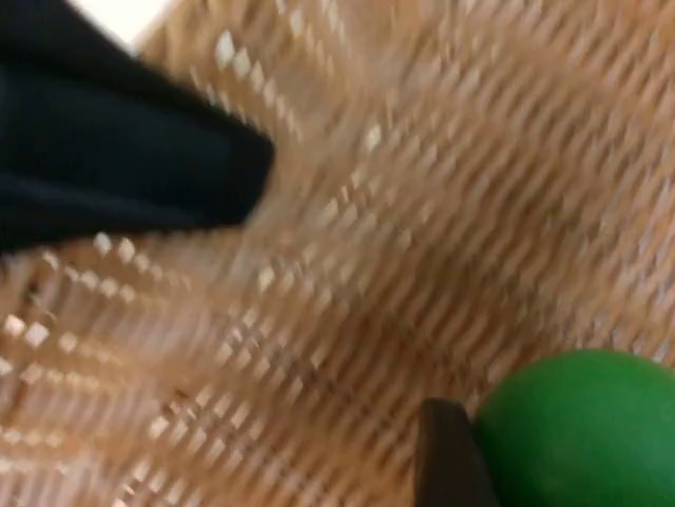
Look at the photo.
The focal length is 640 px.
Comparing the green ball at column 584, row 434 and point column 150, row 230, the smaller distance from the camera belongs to the green ball at column 584, row 434.
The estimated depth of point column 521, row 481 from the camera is ten centimetres.
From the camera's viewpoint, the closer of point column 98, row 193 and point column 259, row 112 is point column 98, row 193.
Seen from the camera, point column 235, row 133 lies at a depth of thirteen centimetres.
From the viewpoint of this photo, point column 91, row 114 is eleven centimetres away.
